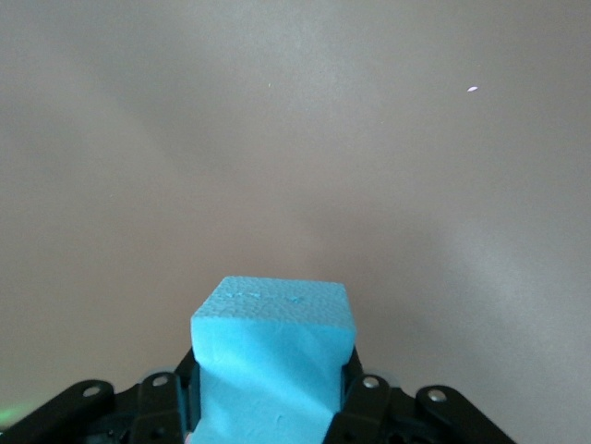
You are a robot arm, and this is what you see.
> What's the z-distance of point x=340, y=248 from the camera? Reply in plain English.
Along the camera's viewing axis, point x=340, y=248 is 0.410 metres out.
> Please determine how far apart point x=348, y=108 and point x=564, y=371 are. Reply in plain English.
Straight-line distance, point x=348, y=108 to point x=564, y=371: 0.383 metres.
> Work out how far point x=423, y=78 is from the camera's viewpoint. Reply in plain English.
The distance between the lens and point x=423, y=78 is 0.361 metres.
> Give the depth of point x=174, y=288 relative to the camera. Reply in plain English.
Point x=174, y=288 is at a depth of 0.449 metres.
> Which one is more distant from the lens: point x=314, y=282 or point x=348, y=108? Reply in plain English.
Of point x=314, y=282 and point x=348, y=108, the one sitting further away is point x=348, y=108.
> Point x=564, y=371: more than 0.31 metres from the lens or not?
yep
> Work out how far point x=422, y=162 is from the camera's viewpoint. Reply in plain English.
The depth of point x=422, y=162 is 0.378 metres.
> What is the Euclidean distance between point x=314, y=282 and point x=423, y=78? Reply in plain English.
In the real scene, point x=314, y=282 and point x=423, y=78 are separated by 0.283 metres, point to point.
